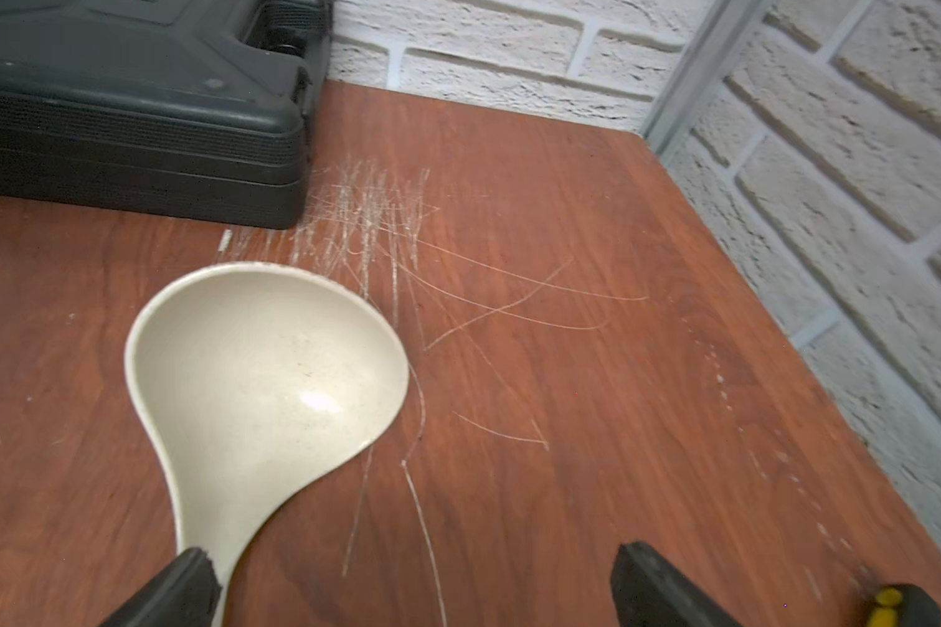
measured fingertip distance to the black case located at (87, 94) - 216 mm.
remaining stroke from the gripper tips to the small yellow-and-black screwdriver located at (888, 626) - 38 mm.
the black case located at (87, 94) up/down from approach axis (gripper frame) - 92 mm up.
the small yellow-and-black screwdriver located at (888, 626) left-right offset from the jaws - 183 mm to the right.
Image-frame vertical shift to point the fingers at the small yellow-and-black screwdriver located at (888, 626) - Down.
